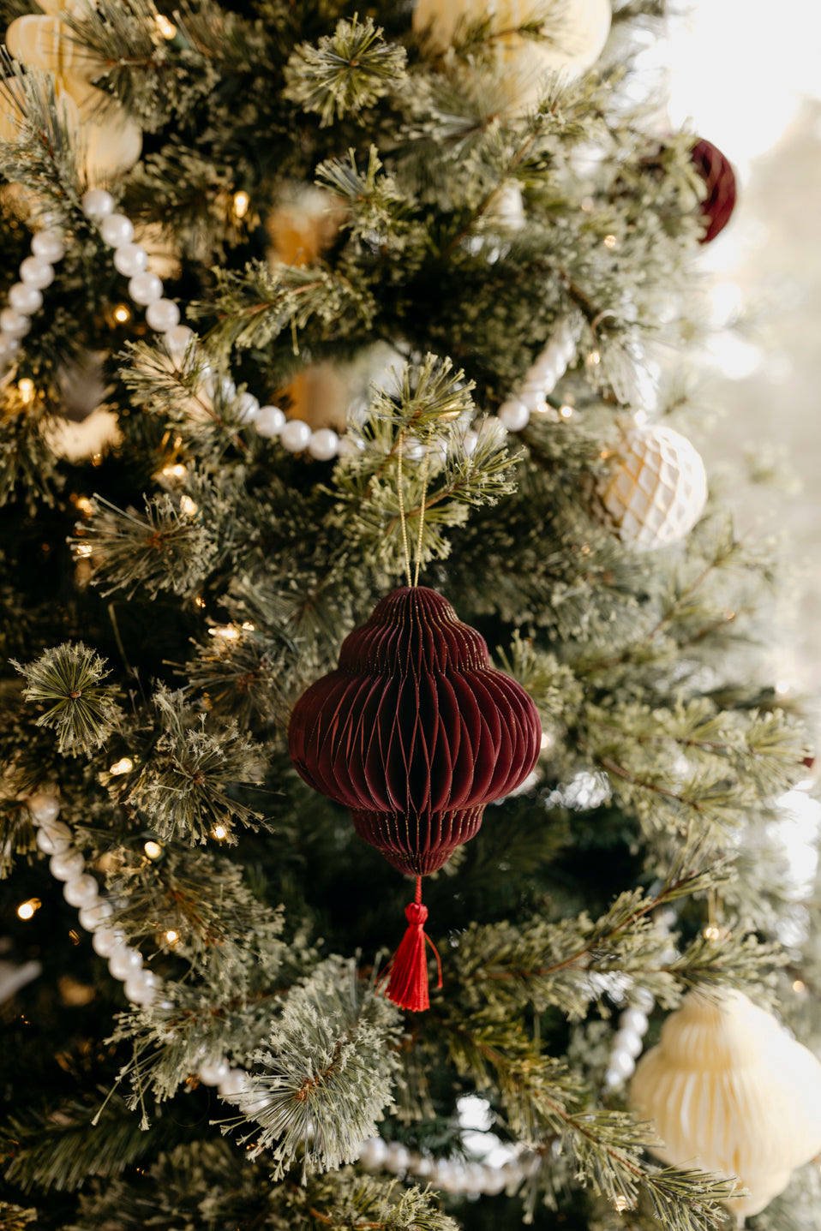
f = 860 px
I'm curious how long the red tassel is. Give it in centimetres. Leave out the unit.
5.4
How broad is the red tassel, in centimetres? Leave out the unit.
2.0
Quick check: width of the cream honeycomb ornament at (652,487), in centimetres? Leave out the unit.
6.2
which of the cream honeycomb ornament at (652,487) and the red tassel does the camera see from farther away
cream honeycomb ornament
